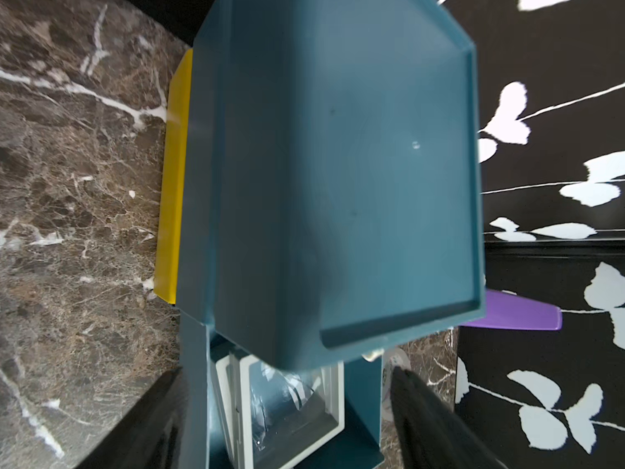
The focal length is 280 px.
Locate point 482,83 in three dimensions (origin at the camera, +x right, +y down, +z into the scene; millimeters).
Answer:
(191, -160, 323)

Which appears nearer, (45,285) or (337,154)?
(337,154)

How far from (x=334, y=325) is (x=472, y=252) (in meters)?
0.148

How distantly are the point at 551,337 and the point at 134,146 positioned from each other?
2.847 feet

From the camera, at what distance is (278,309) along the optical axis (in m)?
0.106

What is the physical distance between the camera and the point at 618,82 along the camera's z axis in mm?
295

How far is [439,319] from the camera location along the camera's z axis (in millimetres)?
175

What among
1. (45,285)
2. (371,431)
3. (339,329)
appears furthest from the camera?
(371,431)

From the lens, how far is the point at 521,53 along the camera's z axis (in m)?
0.283

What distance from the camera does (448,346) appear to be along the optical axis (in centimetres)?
68.4

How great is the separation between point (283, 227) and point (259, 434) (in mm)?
233

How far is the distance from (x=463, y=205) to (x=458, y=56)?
106 mm

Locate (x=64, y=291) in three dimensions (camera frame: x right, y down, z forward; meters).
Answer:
(-0.209, 0.045, 0.223)

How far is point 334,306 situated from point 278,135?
0.071 m

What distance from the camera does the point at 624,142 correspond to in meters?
0.366

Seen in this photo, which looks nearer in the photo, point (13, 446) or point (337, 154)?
point (337, 154)

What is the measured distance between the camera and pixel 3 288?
198 millimetres

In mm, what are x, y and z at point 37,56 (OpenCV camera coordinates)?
(-230, -139, 213)

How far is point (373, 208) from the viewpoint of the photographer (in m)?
0.140

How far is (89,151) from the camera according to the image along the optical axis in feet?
0.775

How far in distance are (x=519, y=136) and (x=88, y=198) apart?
1.686 ft

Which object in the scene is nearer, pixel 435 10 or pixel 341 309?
pixel 341 309

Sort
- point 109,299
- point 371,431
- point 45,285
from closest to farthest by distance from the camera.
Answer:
1. point 45,285
2. point 109,299
3. point 371,431
